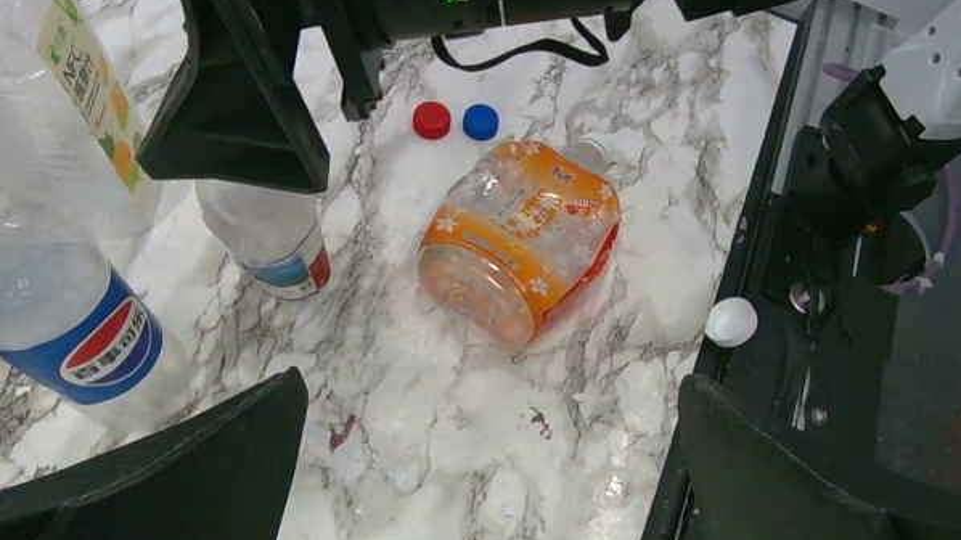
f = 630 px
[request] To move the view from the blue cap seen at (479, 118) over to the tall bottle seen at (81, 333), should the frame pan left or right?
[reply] left
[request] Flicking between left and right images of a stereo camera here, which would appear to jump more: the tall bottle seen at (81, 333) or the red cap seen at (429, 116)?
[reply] the tall bottle
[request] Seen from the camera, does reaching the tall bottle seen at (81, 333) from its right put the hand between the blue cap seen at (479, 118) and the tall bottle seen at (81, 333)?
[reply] yes
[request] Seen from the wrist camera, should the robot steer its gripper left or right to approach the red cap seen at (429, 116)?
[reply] left
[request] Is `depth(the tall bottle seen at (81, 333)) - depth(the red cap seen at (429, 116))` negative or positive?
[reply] negative
